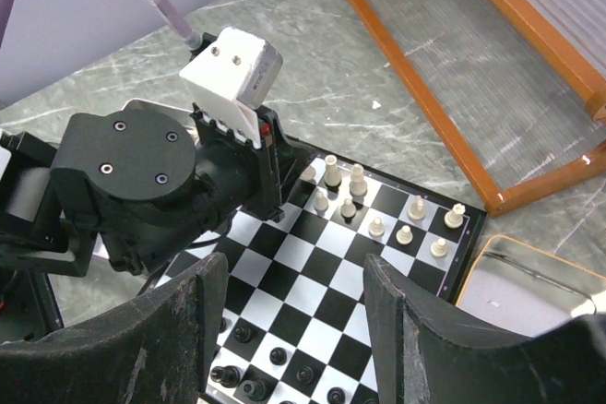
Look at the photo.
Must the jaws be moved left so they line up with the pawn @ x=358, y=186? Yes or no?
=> no
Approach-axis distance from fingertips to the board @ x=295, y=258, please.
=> 14.5 centimetres
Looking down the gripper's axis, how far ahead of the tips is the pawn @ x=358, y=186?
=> 21.1 centimetres
